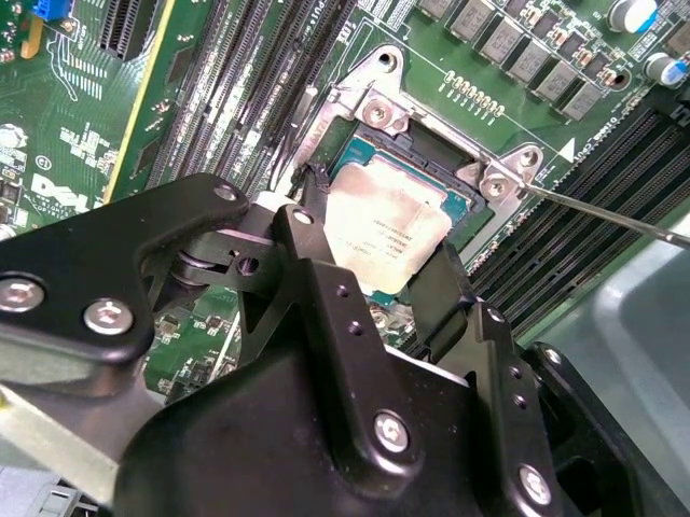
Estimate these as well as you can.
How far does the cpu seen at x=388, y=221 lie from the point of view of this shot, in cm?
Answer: 14.5 centimetres
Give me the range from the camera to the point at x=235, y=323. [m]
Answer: 0.188 metres
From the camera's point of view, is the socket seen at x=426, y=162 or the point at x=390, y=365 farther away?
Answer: The socket seen at x=426, y=162
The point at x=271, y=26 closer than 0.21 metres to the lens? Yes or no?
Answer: Yes
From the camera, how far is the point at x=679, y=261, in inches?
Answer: 5.9 inches
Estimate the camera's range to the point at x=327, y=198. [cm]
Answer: 13.3 centimetres
